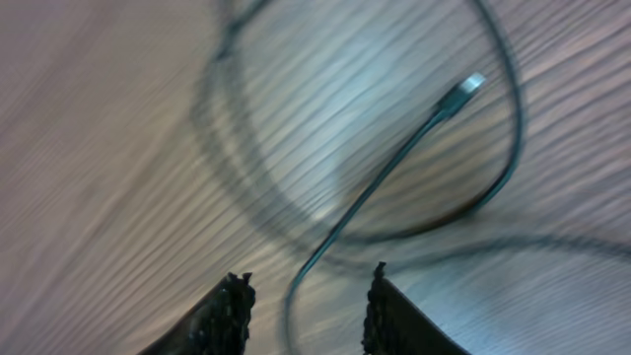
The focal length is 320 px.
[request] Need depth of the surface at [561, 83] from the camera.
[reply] Looks like 171 mm.
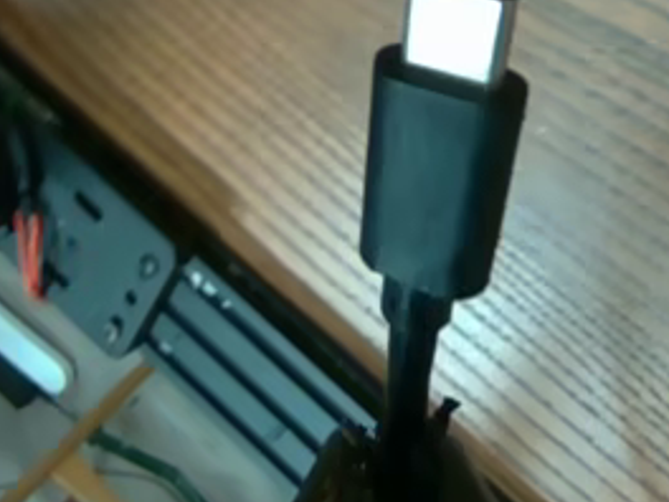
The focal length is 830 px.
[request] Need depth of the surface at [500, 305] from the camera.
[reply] Looks like 295 mm.
